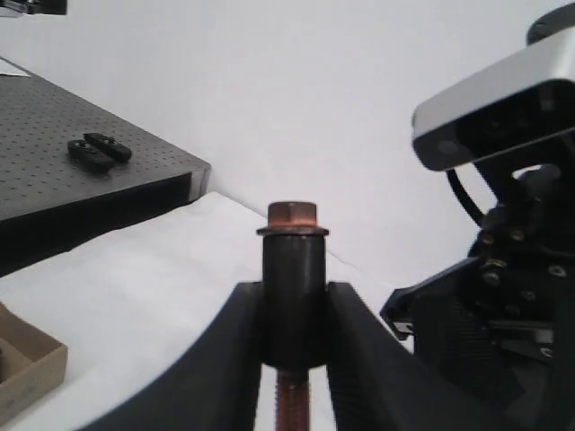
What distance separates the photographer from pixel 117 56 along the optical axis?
1002 millimetres

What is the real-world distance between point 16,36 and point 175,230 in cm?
78.6

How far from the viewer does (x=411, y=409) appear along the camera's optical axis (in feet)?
0.208

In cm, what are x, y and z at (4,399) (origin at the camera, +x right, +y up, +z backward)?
(-24.2, -17.4, -38.2)

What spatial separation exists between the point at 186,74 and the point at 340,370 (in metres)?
0.908

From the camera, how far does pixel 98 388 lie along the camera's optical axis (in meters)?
0.455

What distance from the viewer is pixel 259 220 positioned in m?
0.905

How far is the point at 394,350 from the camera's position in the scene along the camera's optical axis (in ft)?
0.269

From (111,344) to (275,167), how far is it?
18.26 inches

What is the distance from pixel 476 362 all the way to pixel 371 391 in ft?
0.405

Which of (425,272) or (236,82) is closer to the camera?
(425,272)

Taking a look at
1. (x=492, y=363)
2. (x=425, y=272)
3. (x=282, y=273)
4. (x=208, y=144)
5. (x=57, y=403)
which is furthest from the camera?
(x=208, y=144)

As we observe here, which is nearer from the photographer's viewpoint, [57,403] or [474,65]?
[57,403]

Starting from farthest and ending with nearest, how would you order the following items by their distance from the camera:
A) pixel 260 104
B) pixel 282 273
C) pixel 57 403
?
pixel 260 104 → pixel 57 403 → pixel 282 273

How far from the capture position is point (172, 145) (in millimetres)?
985

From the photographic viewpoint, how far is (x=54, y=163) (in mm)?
734

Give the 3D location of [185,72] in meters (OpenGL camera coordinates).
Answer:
(-0.214, 0.258, -0.926)

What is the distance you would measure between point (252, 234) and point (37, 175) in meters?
0.370

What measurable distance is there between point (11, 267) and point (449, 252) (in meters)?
0.660

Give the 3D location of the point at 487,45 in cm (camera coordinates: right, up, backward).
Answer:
(29.0, 22.0, -65.4)

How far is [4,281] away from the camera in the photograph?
1.775ft

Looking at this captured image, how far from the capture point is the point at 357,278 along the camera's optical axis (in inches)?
32.31

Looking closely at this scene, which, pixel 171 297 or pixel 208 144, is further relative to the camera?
pixel 208 144
